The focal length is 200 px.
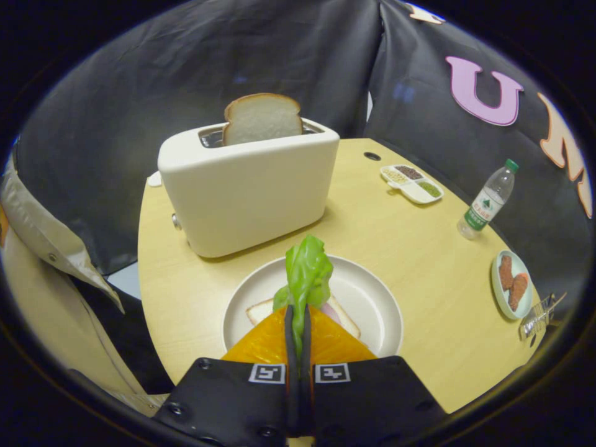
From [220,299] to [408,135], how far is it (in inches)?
32.35

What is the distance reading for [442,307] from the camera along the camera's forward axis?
0.773ft

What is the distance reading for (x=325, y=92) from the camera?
2.014 ft

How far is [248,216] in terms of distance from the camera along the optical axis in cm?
23.9

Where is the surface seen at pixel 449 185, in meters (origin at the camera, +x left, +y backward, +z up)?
(-0.540, -0.568, 0.164)

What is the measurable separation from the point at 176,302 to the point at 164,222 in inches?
6.69

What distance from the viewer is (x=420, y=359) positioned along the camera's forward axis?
0.176 metres

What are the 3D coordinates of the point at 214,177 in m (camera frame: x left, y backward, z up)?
(0.079, -0.178, 0.051)

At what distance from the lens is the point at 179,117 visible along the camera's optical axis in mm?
509

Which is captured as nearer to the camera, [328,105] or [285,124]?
[285,124]

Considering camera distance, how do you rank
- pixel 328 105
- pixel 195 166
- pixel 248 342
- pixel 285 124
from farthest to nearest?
pixel 328 105
pixel 285 124
pixel 195 166
pixel 248 342

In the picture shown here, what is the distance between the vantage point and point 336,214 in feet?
1.194

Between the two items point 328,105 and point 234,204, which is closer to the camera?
point 234,204

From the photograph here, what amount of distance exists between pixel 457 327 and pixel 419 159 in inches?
26.36

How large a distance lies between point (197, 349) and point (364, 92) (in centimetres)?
97.5

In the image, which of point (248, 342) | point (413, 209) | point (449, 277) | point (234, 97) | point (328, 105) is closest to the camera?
point (248, 342)

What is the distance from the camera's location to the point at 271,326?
0.107 meters

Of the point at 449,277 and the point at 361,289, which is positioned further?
the point at 449,277

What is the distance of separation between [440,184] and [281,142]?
1.859 feet

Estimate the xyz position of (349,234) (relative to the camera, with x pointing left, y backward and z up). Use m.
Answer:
(-0.086, -0.334, -0.021)

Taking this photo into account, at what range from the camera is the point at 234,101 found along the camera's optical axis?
0.174 m

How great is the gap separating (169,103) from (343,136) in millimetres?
693

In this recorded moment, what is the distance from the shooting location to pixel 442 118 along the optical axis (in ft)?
1.545
